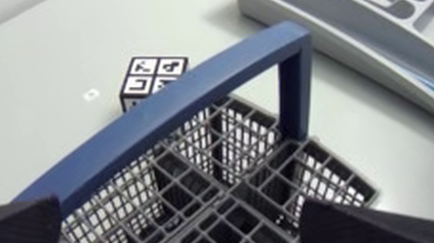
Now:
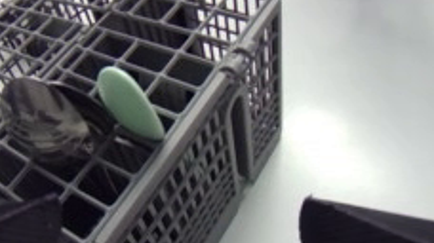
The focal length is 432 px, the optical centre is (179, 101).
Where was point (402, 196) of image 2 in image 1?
out of view
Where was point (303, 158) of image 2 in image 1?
out of view
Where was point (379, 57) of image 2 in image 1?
out of view
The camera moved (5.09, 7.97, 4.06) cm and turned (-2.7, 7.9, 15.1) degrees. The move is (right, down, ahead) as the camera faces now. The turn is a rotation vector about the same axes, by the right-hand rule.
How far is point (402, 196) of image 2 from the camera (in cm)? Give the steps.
Same point in image 1: out of view, so can't triangulate
Depth ≈ 23.9 cm
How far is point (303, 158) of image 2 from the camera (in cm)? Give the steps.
Same point in image 1: out of view, so can't triangulate
Depth ≈ 27.2 cm
